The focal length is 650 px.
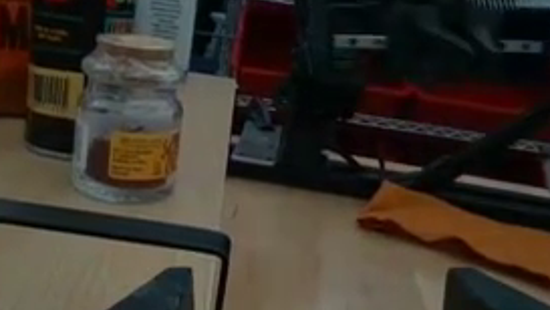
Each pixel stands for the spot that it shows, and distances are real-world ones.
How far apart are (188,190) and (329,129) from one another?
49.7 cm

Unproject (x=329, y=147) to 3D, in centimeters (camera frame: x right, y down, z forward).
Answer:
(6.5, -0.8, 78.9)

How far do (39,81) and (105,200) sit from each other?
6.7 cm

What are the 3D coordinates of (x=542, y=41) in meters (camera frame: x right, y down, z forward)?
(0.211, -0.089, 0.521)

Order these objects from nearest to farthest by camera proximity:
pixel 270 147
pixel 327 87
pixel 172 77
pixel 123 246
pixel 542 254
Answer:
1. pixel 123 246
2. pixel 172 77
3. pixel 542 254
4. pixel 327 87
5. pixel 270 147

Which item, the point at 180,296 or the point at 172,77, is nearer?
the point at 180,296

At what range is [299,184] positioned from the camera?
764 mm

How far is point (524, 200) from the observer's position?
798 mm

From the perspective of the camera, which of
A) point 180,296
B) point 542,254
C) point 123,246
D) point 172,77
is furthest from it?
point 542,254

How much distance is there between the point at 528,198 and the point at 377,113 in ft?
4.398

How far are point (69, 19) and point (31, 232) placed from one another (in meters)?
0.099

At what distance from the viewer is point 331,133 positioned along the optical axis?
2.517 feet

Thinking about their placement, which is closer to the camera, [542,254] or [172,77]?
[172,77]

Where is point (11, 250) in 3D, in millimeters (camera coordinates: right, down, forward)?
(-82, 30, 200)

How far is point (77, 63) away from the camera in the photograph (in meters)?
0.273

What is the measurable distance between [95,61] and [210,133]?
0.439 feet

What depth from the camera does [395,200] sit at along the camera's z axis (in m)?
0.716

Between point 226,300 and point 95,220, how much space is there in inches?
10.84

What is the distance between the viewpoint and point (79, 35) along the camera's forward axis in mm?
271

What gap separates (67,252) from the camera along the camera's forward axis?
0.205 metres

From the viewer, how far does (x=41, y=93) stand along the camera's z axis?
0.279 meters

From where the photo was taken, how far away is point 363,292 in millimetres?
533

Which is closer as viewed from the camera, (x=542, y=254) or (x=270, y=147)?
(x=542, y=254)
